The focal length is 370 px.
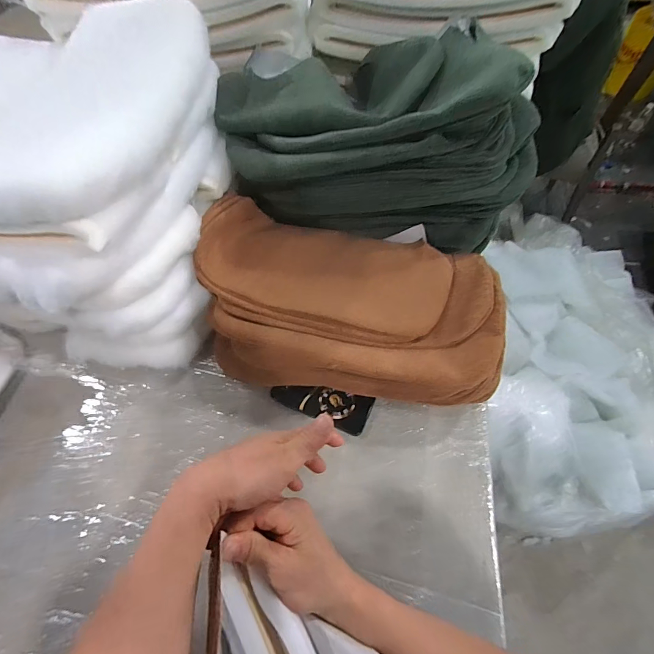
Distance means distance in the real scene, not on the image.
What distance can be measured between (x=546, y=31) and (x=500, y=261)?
651 millimetres

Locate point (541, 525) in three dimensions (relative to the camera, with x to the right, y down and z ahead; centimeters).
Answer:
(55.5, 51.5, 96.6)

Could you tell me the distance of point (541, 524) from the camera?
37.96 inches

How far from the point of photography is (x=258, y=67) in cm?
69.3

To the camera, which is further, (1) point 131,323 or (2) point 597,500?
(2) point 597,500

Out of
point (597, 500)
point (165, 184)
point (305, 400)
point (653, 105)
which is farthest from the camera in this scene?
point (653, 105)

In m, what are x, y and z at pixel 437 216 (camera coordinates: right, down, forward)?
(0.197, -0.198, 0.668)

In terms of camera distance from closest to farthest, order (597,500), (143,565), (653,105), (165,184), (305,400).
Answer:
(143,565) < (165,184) < (305,400) < (597,500) < (653,105)

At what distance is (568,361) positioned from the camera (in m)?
1.069

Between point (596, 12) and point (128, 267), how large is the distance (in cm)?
139.6

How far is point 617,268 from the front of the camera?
1.340 meters

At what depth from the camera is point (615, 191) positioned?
176.0 cm

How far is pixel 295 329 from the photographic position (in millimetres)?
572

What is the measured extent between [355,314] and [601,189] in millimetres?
1816

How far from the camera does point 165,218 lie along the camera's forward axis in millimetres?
552

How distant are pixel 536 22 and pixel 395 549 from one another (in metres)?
0.913

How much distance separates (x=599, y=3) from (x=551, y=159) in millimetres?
426

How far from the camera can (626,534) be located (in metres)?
1.196

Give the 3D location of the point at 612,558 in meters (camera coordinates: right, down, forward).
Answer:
(0.842, 0.683, 1.099)

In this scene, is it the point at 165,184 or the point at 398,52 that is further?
the point at 398,52

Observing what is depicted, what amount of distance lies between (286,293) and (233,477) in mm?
376

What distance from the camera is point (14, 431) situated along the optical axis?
638 mm

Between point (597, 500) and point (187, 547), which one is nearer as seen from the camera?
point (187, 547)
